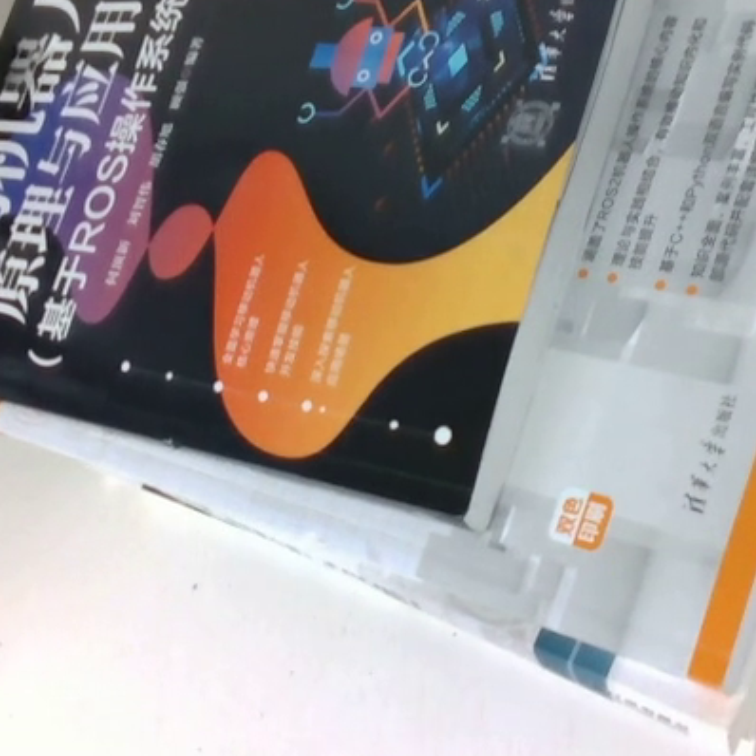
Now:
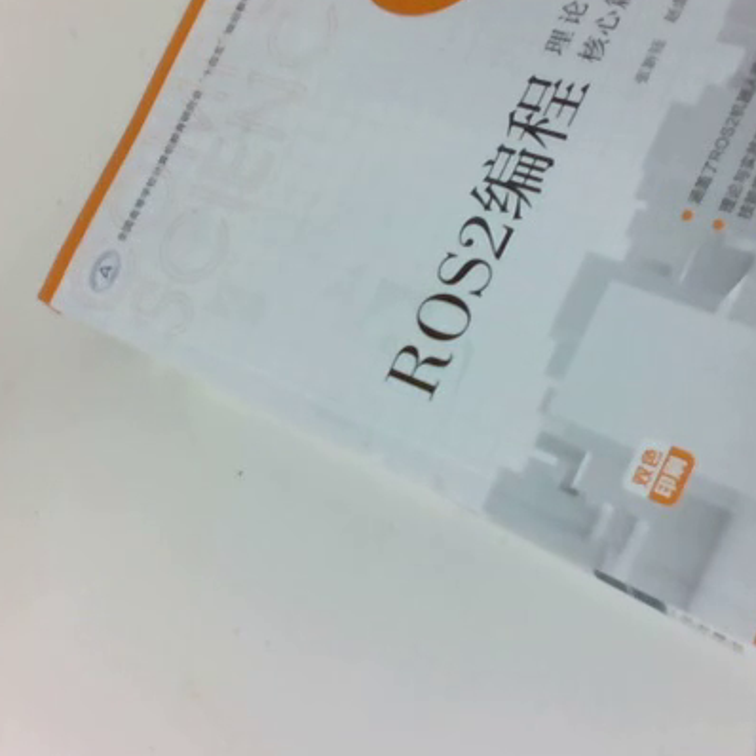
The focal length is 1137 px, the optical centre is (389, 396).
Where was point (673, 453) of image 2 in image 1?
[592, 498]
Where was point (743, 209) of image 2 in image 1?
[633, 261]
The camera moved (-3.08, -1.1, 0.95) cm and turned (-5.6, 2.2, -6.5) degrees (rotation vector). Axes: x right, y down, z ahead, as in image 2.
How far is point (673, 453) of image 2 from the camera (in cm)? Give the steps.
Match in image 1: (592, 498)
Lens distortion: small
Without the rotation = (592, 498) rotated by (5.6, -2.2, 6.5) degrees = (540, 406)
Parallax in x = 540 - 673 = -133 px
Pixels from centre = 540 - 389 = 151 px
Depth = (focal length · move right - pixels from centre · move ahead) / parallax = (1137 · (-3.08) - 151 · 0.95) / (-133) = (-3501.96 - 143.45) / (-133) = -3645.41 / (-133) = 27.4 cm
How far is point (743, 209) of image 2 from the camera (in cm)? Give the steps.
Match in image 1: (633, 261)
Lens distortion: small
Without the rotation = (633, 261) rotated by (5.6, -2.2, 6.5) degrees = (611, 175)
Parallax in x = 611 - 743 = -132 px
Pixels from centre = 611 - 389 = 222 px
Depth = (focal length · move right - pixels from centre · move ahead) / parallax = (1137 · (-3.08) - 222 · 0.95) / (-132) = (-3501.96 - 210.9) / (-132) = -3712.86 / (-132) = 28.1 cm
